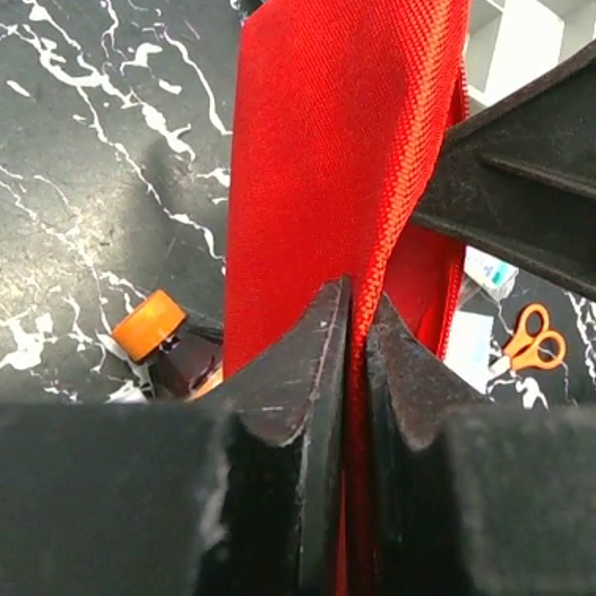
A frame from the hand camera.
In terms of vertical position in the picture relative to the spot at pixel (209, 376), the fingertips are further up.
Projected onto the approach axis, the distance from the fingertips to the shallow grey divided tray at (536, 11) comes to 34 cm.
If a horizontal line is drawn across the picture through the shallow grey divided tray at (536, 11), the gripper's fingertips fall below it.
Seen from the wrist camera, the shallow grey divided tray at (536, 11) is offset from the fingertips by 13 cm right.
